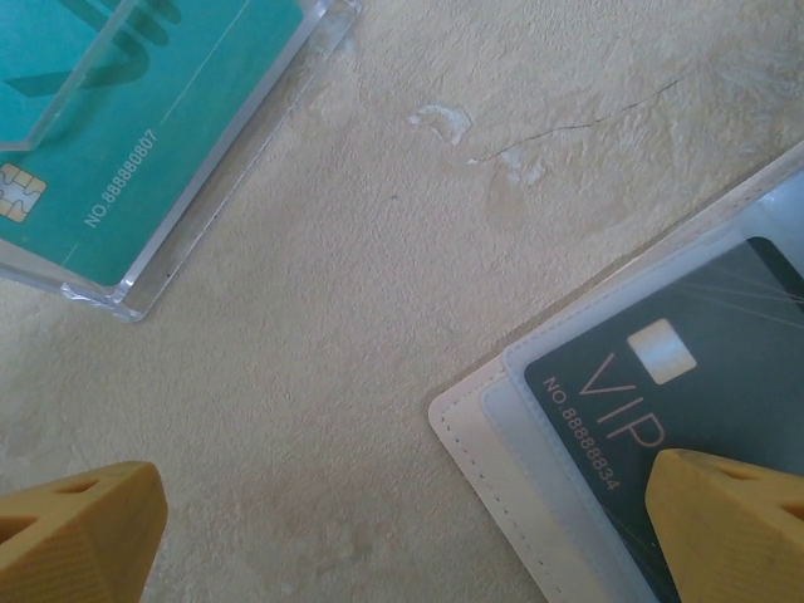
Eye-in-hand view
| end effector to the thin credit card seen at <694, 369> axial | 1.2 centimeters |
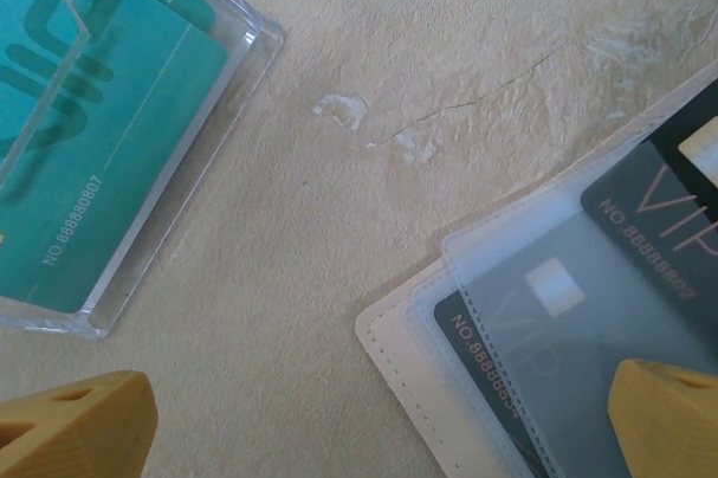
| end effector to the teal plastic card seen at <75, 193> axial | 3.9 centimeters |
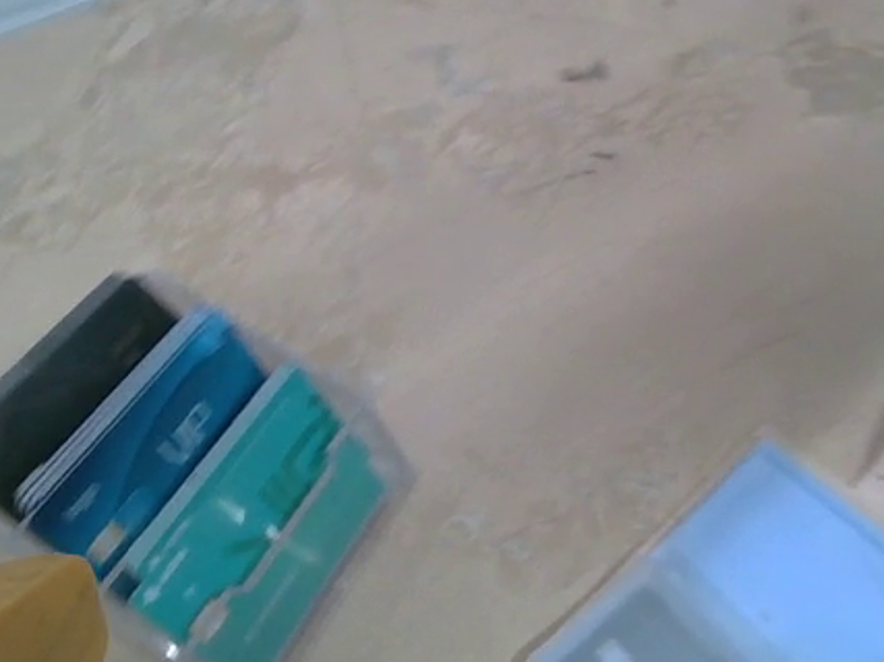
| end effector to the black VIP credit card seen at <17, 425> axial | 14.6 centimeters |
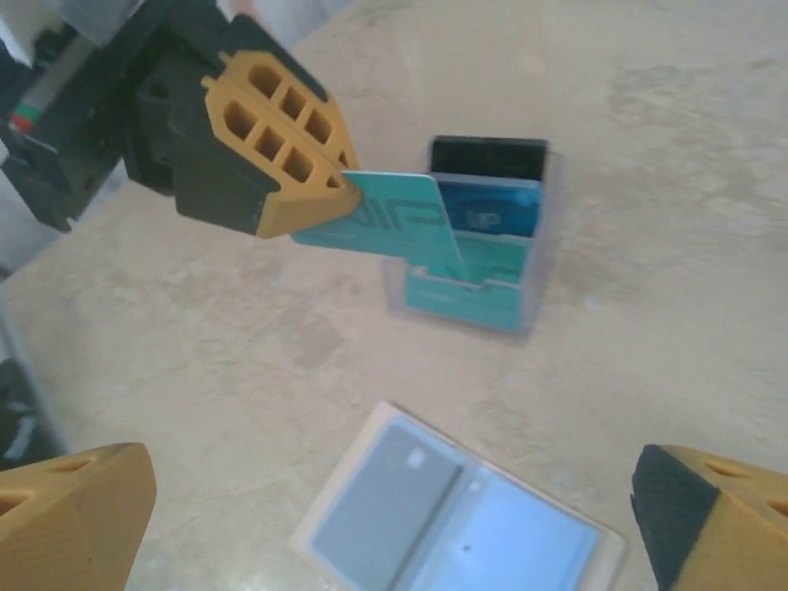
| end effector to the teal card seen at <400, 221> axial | 11.4 centimeters |
